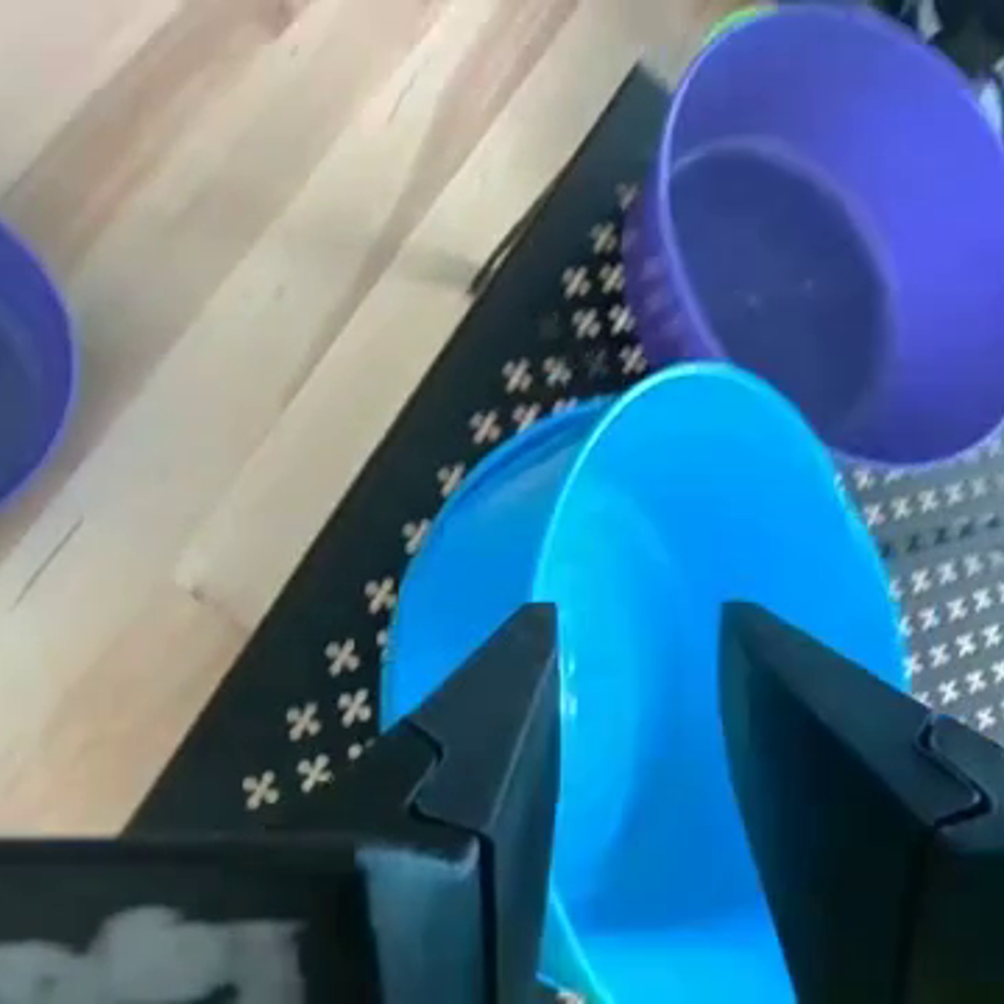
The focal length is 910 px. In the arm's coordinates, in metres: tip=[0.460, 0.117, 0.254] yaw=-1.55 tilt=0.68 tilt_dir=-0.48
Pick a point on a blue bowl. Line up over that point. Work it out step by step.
Blue bowl: pixel (653, 511)
Going straight down, the gripper lands at: (355, 688)
Error right in the image ≈ 0.037 m
Error up in the image ≈ 0.035 m
Image right, in the arm's axes = (cos(yaw), sin(yaw)) = (cos(-1.55), sin(-1.55)) = (0.021, -1.000)
Image up, in the arm's axes = (-sin(yaw), cos(yaw)) = (1.000, 0.021)
Move = error right × image right + error up × image up = 0.037 × (0.021, -1.000) + 0.035 × (1.000, 0.021) = (0.036, -0.036) m
Target = tip + move = (0.460, 0.117) + (0.036, -0.036) = (0.496, 0.081) m
Length of the move = √(0.036² + (-0.036)²) = 0.051 m
Lined up before moving (within 0.02 m)? 0.051 ≥ 0.02, so no
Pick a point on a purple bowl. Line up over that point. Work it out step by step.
Purple bowl: pixel (835, 227)
Going straight down, the gripper lands at: (355, 688)
Error right in the image ≈ 0.114 m
Error up in the image ≈ 0.136 m
Image right, in the arm's axes = (cos(yaw), sin(yaw)) = (cos(-1.55), sin(-1.55)) = (0.021, -1.000)
Image up, in the arm's axes = (-sin(yaw), cos(yaw)) = (1.000, 0.021)
Move = error right × image right + error up × image up = 0.114 × (0.021, -1.000) + 0.136 × (1.000, 0.021) = (0.138, -0.111) m
Target = tip + move = (0.460, 0.117) + (0.138, -0.111) = (0.598, 0.006) m
Length of the move = √(0.138² + (-0.111)²) = 0.177 m
Lined up before moving (within 0.02 m)? 0.177 ≥ 0.02, so no
